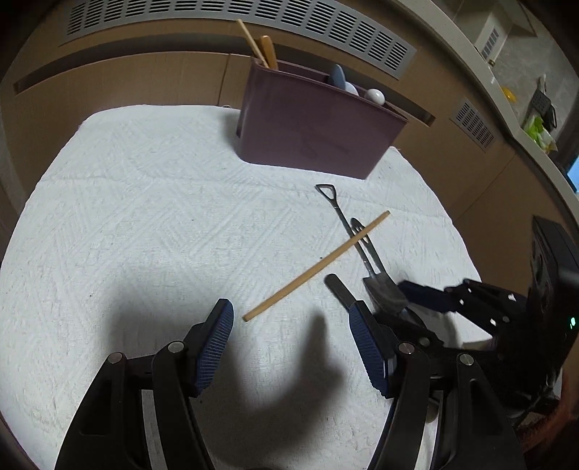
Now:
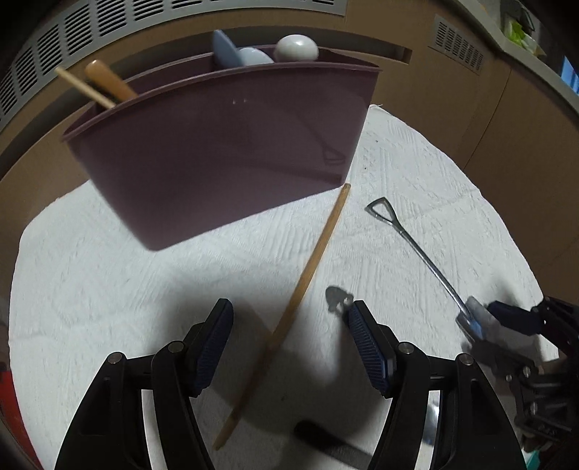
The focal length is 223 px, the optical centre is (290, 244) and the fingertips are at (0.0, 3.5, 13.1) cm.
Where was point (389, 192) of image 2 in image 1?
[391, 194]
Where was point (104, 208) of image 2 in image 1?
[202, 127]
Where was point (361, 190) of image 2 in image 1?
[374, 186]
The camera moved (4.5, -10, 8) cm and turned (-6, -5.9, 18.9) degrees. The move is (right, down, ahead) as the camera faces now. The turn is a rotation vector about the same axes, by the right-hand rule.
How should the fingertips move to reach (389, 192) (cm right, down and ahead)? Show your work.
Match in image 1: (391, 194)
Lens distortion: too large to triangulate
Depth by eye ≈ 18.4 cm
Right of the camera ≈ 9.0 cm
Down from the camera ≈ -4.8 cm
Offset = (right, down, depth) - fingertips = (9.0, -4.8, 18.4) - (0.0, 3.5, 13.1) = (9.0, -8.3, 5.3) cm
Between the fingers? no
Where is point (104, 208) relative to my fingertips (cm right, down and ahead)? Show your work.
Match in image 1: (202, 127)
Lens distortion: too large to triangulate
Depth by eye ≈ 16.1 cm
Right of the camera ≈ -18.4 cm
Down from the camera ≈ -3.6 cm
Offset = (right, down, depth) - fingertips = (-18.4, -3.6, 16.1) - (0.0, 3.5, 13.1) = (-18.4, -7.1, 3.0) cm
Between the fingers? no
